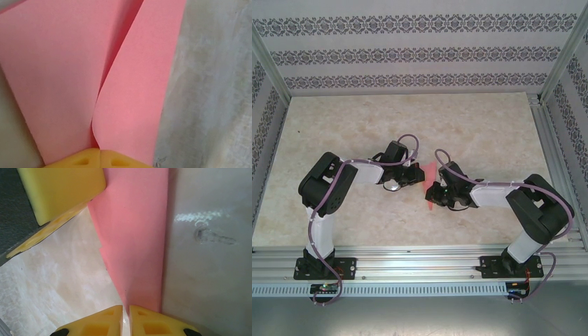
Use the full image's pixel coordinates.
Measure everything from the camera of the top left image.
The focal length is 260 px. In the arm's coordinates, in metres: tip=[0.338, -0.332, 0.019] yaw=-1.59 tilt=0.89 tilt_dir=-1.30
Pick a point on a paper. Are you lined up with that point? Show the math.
Paper: pixel (90, 53)
Spot straight below the gripper: (91, 157)
Error right in the picture ≈ -0.005 m
Error up in the picture ≈ 0.041 m
Picture right, in the arm's axes = (cos(yaw), sin(yaw)) = (cos(-1.59), sin(-1.59)) = (-0.019, -1.000)
Picture up, in the arm's axes = (-sin(yaw), cos(yaw)) = (1.000, -0.019)
Move = error right × picture right + error up × picture up = -0.005 × (-0.019, -1.000) + 0.041 × (1.000, -0.019) = (0.041, 0.004) m
New position = tip + move = (0.338, -0.332) + (0.041, 0.004) = (0.379, -0.328) m
Length of the move = √(0.041² + 0.004²) = 0.041 m
Lined up (within 0.02 m)? 0.041 ≥ 0.02, so no
